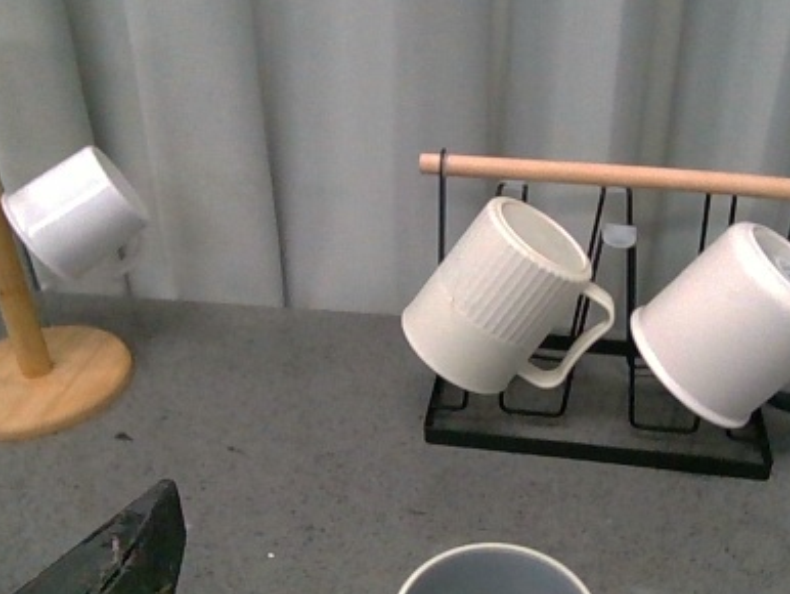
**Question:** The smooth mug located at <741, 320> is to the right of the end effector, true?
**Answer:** yes

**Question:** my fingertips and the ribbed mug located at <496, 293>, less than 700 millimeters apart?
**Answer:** yes

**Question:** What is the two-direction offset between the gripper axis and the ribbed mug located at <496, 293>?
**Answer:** right by 26 millimeters, then down by 152 millimeters

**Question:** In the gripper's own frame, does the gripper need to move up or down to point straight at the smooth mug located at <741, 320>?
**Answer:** down

